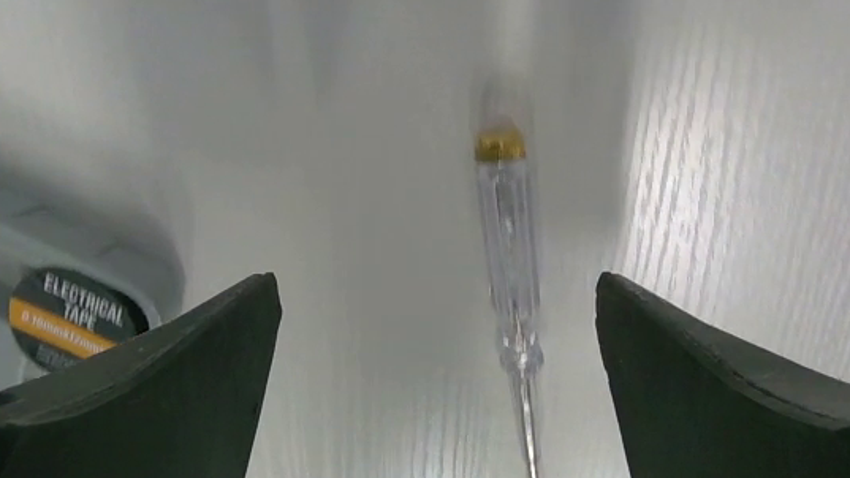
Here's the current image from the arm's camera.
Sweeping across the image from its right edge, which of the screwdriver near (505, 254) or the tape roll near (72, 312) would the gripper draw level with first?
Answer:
the screwdriver
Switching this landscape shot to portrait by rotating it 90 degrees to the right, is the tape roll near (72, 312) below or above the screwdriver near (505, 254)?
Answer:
above
